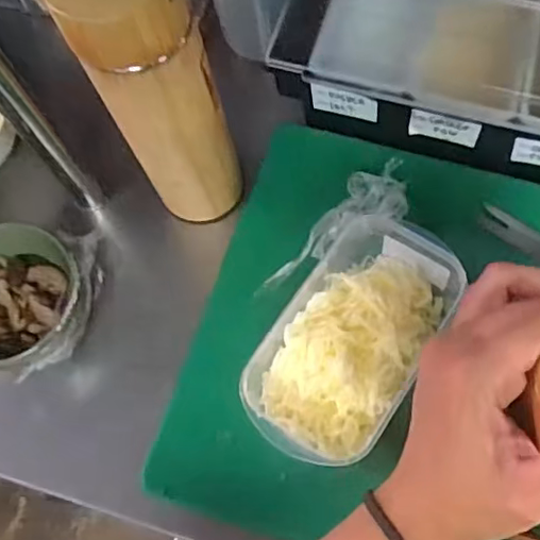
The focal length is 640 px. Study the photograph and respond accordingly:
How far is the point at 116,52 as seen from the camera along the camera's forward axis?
1.129ft

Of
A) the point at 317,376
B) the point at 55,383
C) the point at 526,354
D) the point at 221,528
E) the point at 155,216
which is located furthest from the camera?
the point at 155,216

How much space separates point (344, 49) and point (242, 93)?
17.5 centimetres

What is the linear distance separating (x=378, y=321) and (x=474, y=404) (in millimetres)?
159

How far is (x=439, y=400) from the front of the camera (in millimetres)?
255

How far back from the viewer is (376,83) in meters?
0.454

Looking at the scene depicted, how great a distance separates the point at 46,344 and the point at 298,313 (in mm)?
172

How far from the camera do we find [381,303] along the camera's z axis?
15.71 inches

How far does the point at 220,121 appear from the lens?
17.20 inches

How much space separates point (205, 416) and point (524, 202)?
0.924 feet

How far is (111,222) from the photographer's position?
1.908 ft

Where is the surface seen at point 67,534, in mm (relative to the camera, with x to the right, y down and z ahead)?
(-403, 529, 1287)

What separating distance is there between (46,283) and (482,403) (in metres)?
0.354

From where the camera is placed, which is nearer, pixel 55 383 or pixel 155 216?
pixel 55 383

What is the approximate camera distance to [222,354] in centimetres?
45.6

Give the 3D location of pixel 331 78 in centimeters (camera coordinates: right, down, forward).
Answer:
(4.4, -13.7, 46.2)

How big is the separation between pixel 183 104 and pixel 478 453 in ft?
0.869

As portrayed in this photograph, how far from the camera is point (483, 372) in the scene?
0.782ft

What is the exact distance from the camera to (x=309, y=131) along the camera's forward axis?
1.681 ft

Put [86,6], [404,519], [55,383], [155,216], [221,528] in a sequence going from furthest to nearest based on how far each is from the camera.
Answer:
[155,216] > [55,383] > [221,528] > [86,6] > [404,519]

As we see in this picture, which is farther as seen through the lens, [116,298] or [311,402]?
[116,298]

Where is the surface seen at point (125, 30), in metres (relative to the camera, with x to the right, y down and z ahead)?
(-0.071, -0.119, 0.330)

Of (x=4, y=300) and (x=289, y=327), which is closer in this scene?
(x=289, y=327)
